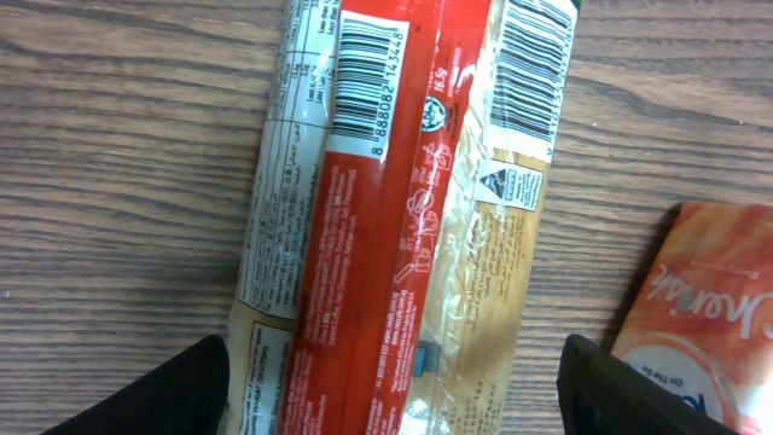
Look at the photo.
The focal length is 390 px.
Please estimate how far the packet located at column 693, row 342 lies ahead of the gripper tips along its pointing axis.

1.6 cm

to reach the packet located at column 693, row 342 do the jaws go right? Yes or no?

yes

